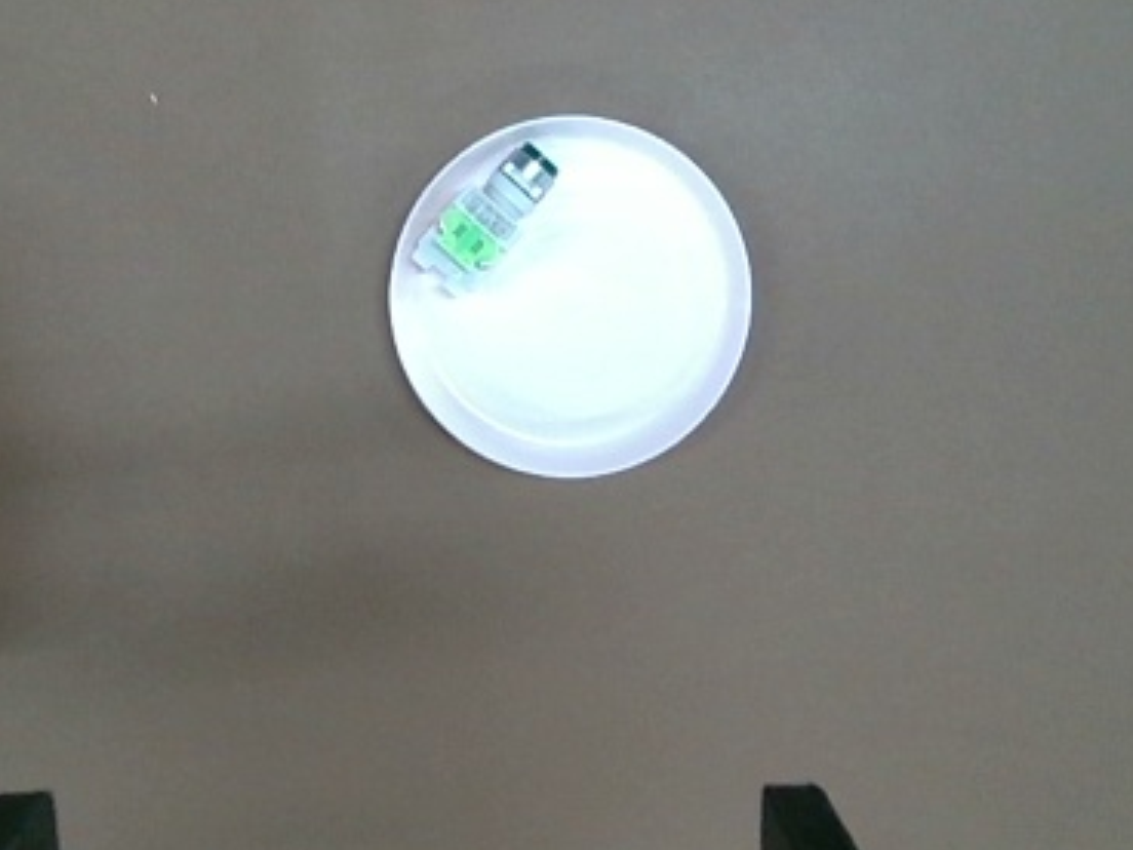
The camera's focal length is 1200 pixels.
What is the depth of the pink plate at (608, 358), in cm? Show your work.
True size ≈ 18.6 cm
Edge pixels: (571, 115), (571, 478)
Apparent size = 478 − 115 = 363 px
Depth = focal length × true size ÷ apparent size = 1200 × 18.6 ÷ 363 = 61.5 cm
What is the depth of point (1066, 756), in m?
0.642
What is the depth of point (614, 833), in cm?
65.4
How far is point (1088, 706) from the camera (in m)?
0.638
